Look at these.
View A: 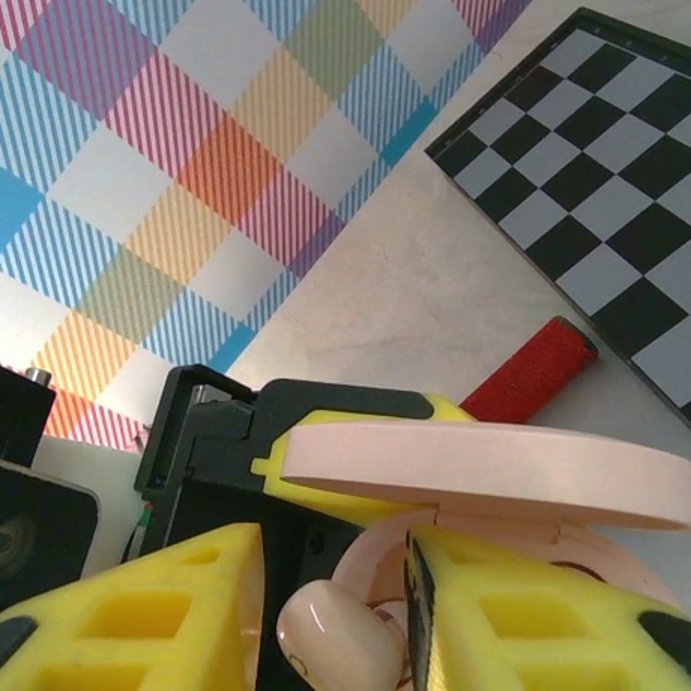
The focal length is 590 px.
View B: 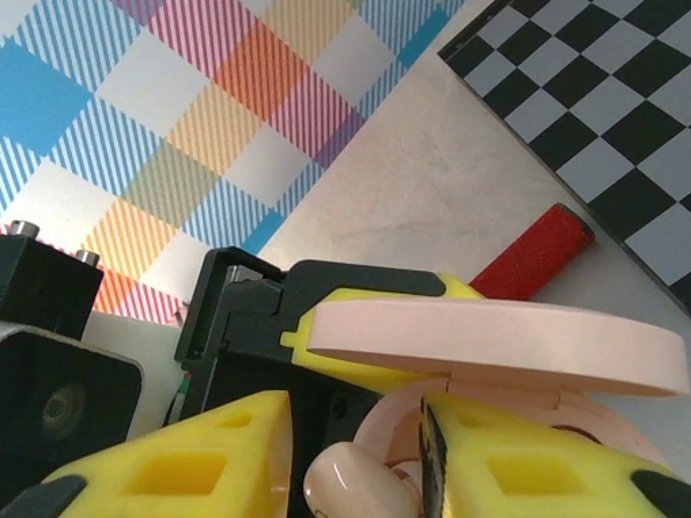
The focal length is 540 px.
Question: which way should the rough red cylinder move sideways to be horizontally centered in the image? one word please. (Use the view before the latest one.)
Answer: left

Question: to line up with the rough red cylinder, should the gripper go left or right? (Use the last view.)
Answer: right

